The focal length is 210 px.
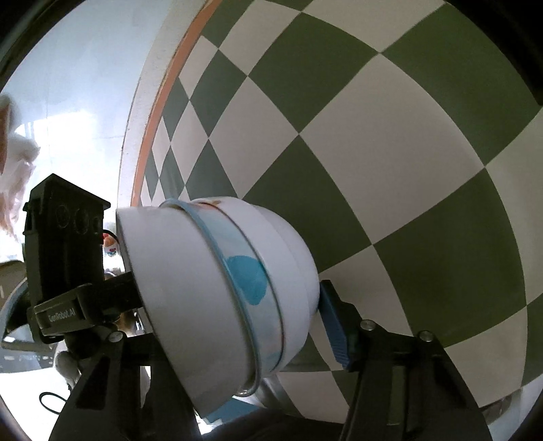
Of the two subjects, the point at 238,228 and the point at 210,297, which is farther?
the point at 238,228

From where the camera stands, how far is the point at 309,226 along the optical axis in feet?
0.400

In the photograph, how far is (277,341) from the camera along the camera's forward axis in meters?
0.073

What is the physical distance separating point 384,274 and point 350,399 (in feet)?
0.367

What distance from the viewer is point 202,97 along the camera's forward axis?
17.7 cm

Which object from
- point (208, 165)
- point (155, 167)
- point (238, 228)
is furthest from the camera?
point (155, 167)

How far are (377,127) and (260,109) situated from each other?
82 millimetres

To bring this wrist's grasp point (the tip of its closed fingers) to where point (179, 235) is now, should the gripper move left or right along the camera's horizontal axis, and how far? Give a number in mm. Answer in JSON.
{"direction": "left", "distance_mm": 33}

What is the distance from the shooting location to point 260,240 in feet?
0.273

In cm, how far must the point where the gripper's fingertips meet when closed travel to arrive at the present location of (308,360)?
7.1

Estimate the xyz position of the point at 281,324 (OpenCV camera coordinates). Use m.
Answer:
(0.003, 0.036, 0.075)

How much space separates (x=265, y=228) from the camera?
0.089 metres

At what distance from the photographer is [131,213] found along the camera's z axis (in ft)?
0.208

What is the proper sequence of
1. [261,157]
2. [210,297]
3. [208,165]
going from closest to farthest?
[210,297] → [261,157] → [208,165]

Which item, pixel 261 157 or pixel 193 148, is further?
pixel 193 148

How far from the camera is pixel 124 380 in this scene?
4.4cm

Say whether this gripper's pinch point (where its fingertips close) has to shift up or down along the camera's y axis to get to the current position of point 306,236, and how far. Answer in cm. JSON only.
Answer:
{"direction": "up", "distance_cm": 3.2}

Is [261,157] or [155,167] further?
[155,167]

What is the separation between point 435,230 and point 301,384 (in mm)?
163

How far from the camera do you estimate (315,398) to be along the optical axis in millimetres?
141

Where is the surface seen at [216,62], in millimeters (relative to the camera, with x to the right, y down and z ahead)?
(-55, -162, 155)

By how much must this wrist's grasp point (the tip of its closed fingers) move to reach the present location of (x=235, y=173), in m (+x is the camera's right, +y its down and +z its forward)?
(-0.030, -0.080, 0.030)

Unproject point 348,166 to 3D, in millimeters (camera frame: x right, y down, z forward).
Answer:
(38, -31, 99)

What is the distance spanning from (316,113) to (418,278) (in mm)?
102

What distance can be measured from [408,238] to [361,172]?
0.039 metres

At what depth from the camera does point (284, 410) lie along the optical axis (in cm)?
17.8

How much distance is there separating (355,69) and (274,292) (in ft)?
0.378
